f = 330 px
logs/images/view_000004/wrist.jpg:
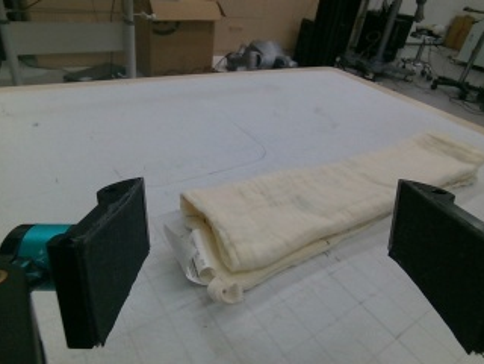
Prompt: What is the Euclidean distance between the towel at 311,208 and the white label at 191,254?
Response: The straight-line distance between the towel at 311,208 and the white label at 191,254 is 3.6in.

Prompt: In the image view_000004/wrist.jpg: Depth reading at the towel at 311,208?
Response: The towel at 311,208 has a depth from the camera of 9.2in.

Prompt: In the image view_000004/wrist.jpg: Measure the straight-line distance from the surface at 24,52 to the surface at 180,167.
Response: Measured in 3D, the distance from the surface at 24,52 to the surface at 180,167 is 69.5in.

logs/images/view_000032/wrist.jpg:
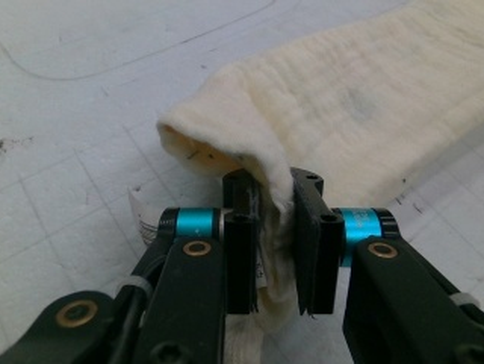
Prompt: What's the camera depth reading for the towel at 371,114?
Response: The distance from the camera to the towel at 371,114 is 4.9in.

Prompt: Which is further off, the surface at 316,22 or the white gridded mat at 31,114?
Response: In terms of distance to the camera, between the surface at 316,22 and the white gridded mat at 31,114 the larger belongs to the surface at 316,22.

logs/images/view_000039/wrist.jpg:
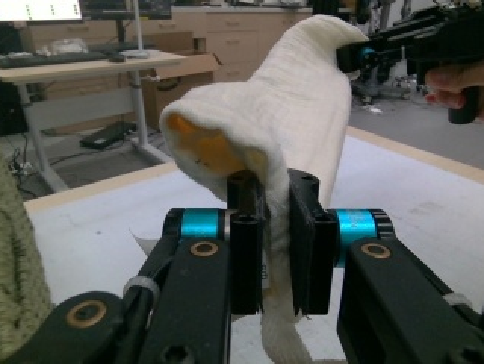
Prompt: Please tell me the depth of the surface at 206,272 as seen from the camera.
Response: The surface at 206,272 sits 2.5in from the camera.

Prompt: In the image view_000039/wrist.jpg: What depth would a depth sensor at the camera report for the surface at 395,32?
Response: The surface at 395,32 is at a depth of 11.5in.

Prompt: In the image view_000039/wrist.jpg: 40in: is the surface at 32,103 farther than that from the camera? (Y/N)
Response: Y

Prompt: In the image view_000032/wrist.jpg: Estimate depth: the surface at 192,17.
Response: The distance from the camera to the surface at 192,17 comes out to 6.5in.

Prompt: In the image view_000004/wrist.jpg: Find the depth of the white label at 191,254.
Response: The white label at 191,254 appears at a camera distance of 7.4in.

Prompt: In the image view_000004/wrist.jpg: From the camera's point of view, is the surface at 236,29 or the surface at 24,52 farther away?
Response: Ranking the surface at 24,52 and the surface at 236,29 by depth, the farther comes out as the surface at 236,29.

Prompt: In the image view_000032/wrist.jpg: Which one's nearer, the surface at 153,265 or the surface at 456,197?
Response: Between the surface at 153,265 and the surface at 456,197, the one closer to the camera is the surface at 153,265.

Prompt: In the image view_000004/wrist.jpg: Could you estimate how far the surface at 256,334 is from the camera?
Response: Along the camera's viewing axis, the surface at 256,334 is 6.6in out.

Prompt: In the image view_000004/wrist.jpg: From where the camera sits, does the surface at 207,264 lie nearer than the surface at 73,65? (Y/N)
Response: Y

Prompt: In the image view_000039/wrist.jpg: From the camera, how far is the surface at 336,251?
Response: The depth of the surface at 336,251 is 3.2in.

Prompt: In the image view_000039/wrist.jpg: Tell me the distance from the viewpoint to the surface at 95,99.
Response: The camera is separated from the surface at 95,99 by 73.3in.

